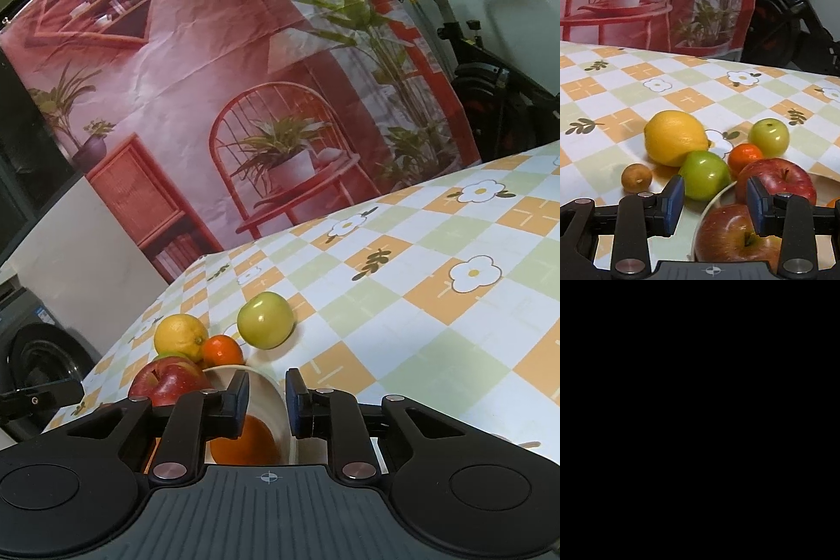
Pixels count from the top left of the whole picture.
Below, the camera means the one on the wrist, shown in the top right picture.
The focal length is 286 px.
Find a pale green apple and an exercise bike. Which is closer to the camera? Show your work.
Pale green apple: pixel (769, 136), depth ~ 30.9 cm
Exercise bike: pixel (810, 18), depth ~ 129.5 cm
Depths: 30.9 < 129.5
Answer: pale green apple
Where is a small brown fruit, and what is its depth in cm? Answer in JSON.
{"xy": [636, 178], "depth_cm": 24.4}
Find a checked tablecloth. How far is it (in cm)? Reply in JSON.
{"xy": [575, 101], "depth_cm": 36.3}
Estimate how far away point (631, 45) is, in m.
0.995
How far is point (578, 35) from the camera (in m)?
0.828
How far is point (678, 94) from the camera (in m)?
0.424
